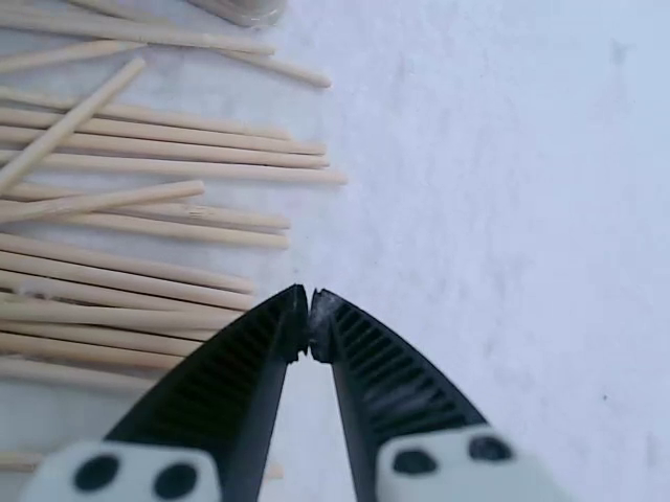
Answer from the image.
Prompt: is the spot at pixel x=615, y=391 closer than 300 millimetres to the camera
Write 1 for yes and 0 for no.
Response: 1

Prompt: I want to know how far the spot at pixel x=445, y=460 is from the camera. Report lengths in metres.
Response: 0.08 metres

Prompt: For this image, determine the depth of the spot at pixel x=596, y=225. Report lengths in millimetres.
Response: 252 millimetres

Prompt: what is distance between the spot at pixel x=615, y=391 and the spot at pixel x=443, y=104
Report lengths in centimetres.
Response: 16 centimetres

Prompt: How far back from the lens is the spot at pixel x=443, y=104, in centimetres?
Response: 25 centimetres

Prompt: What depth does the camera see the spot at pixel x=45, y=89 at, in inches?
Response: 7 inches

